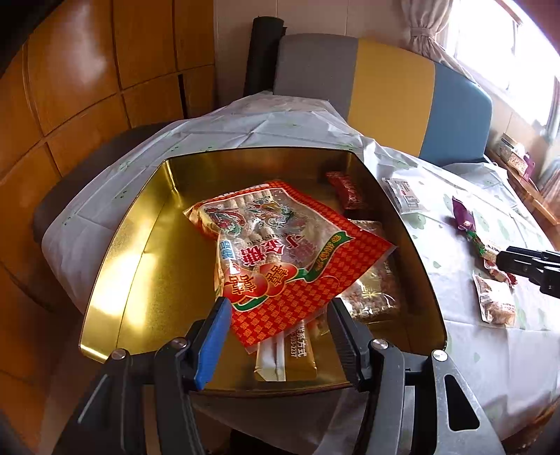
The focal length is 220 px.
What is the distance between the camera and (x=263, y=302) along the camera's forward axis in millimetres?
159

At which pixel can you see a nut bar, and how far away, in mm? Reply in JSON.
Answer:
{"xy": [374, 293], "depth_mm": 159}

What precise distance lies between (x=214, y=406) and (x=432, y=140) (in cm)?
113.4

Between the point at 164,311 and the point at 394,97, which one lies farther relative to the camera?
the point at 394,97

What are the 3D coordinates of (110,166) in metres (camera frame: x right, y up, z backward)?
(-0.410, 0.189, -0.381)

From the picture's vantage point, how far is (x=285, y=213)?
23.7 centimetres

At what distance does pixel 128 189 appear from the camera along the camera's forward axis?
0.309 metres

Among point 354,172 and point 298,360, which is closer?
point 298,360

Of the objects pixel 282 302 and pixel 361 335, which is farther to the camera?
pixel 282 302

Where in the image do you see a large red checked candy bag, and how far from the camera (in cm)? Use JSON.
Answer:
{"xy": [301, 266], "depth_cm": 17.9}

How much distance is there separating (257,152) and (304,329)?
23.1 cm

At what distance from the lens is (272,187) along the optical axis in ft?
0.901

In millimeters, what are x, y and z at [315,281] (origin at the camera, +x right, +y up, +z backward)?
(29, -29, -163)

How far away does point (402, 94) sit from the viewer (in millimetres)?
652

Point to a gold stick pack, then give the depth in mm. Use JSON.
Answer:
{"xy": [301, 356], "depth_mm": 136}

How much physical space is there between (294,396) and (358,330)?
0.097m

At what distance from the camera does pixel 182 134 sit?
17.80 inches

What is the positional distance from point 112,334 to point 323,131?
530 mm

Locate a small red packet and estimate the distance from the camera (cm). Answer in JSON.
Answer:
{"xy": [347, 190], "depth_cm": 24.8}

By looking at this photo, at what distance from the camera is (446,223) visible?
26.3cm

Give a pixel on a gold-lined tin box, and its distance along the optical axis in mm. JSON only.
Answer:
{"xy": [147, 252], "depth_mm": 216}

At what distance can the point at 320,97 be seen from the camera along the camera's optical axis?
0.798 meters
